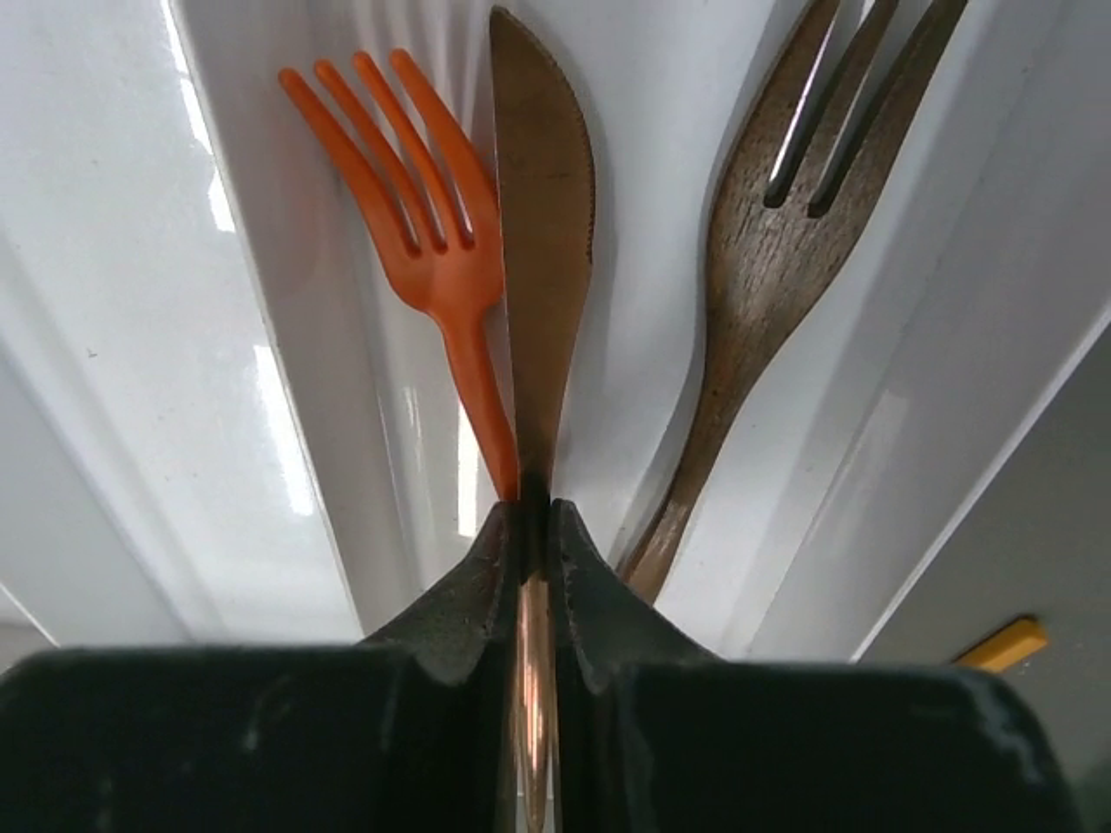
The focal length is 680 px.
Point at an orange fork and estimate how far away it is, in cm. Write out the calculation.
Position in the image: (426, 191)
Edges: (393, 286), (499, 230)
Span in the image = sqrt((499 - 393)**2 + (286 - 230)**2) = 120 px
True span ~ 2.0 cm
Distance = focal length * true span / span in the image = 680 * 2.0 / 120 = 11.3 cm
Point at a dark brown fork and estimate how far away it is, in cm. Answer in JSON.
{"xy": [782, 226], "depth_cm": 10.7}
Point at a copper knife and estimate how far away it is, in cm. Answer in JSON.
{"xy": [542, 209], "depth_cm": 10.3}
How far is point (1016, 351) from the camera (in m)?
0.092
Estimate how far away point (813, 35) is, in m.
0.088
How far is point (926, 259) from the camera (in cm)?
11.3
